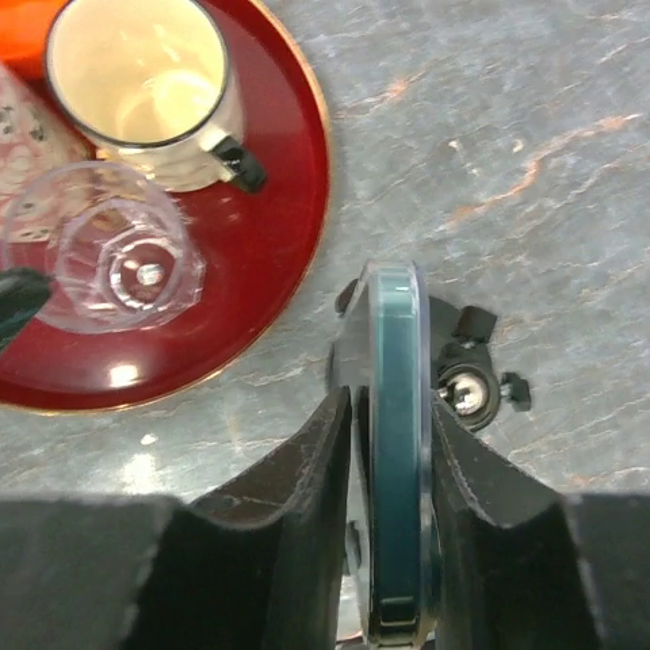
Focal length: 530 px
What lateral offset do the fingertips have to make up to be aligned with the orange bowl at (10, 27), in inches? Left 8.7in.
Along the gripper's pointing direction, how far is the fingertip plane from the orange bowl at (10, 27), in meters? 0.254m.
